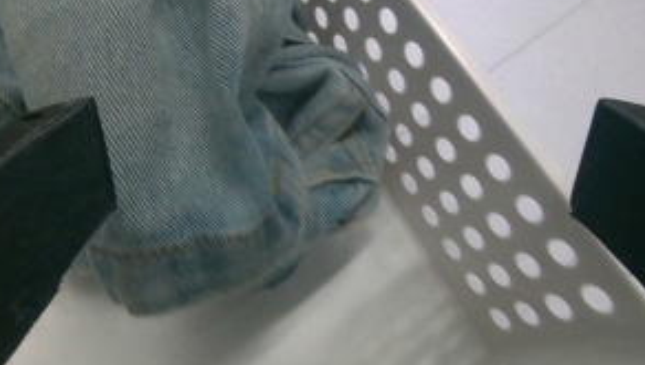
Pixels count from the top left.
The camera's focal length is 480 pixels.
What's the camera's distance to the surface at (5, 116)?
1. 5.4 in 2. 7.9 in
1
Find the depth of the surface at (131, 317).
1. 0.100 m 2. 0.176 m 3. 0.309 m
2
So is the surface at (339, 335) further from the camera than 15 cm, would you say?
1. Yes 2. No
1
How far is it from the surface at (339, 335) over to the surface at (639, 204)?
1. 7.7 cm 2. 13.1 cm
2
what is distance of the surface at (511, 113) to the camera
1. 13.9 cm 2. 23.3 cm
1
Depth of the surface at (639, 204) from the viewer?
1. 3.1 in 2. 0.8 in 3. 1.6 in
1
